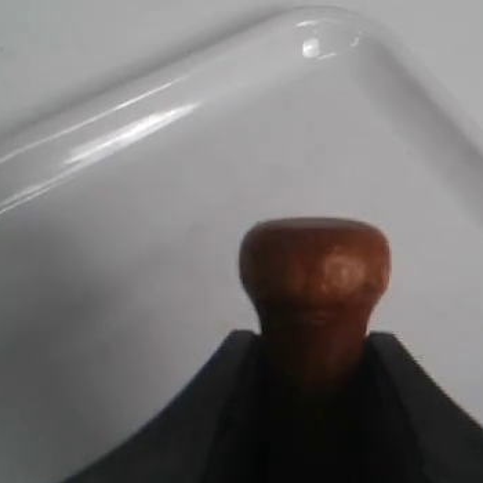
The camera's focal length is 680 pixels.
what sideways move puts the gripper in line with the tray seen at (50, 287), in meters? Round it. Best guess: 0.07 meters to the left.
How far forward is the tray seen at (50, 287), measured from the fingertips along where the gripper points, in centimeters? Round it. About 7 centimeters along the axis.
